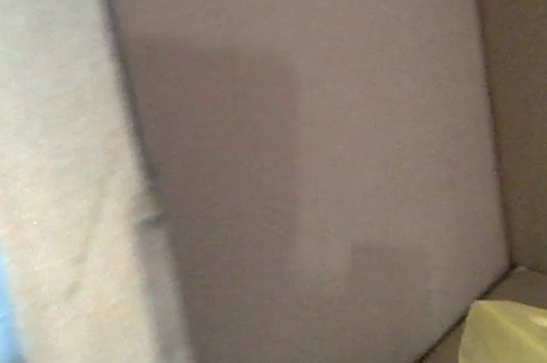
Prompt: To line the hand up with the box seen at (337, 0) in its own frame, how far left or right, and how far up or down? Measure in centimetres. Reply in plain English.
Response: The gripper should go 3.1 centimetres right and 3.0 centimetres up.

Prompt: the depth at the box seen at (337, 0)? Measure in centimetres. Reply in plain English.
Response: Approximately 14.9 centimetres.

